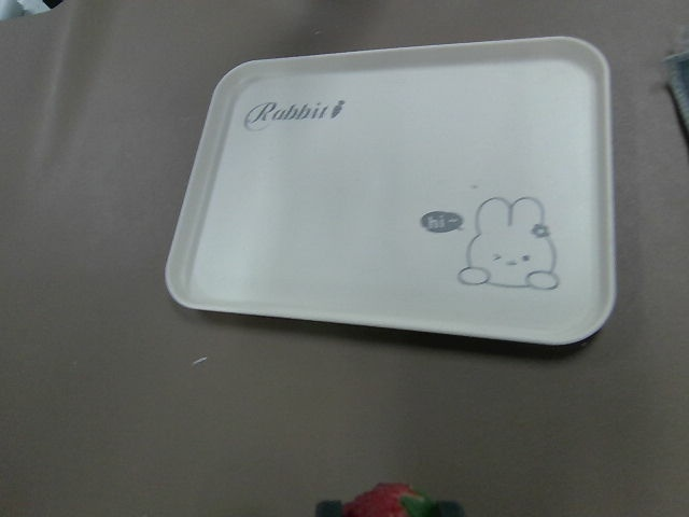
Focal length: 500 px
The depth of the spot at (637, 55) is 0.345 m.
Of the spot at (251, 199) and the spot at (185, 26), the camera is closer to the spot at (251, 199).
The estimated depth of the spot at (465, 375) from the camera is 0.305 m.
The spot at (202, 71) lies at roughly 0.462 m from the camera.
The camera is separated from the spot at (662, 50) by 0.341 m.
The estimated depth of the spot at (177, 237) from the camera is 0.391 m.
